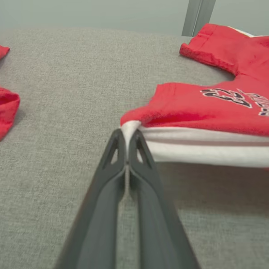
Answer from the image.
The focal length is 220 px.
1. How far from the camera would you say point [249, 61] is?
26.3 centimeters
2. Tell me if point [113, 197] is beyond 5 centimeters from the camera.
yes
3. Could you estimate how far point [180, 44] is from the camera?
34.1 centimeters
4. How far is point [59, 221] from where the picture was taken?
14.2 centimeters
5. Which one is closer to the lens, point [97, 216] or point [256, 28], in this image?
point [97, 216]
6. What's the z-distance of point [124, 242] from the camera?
13.5 centimeters
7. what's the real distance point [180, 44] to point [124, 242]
30.1 centimeters
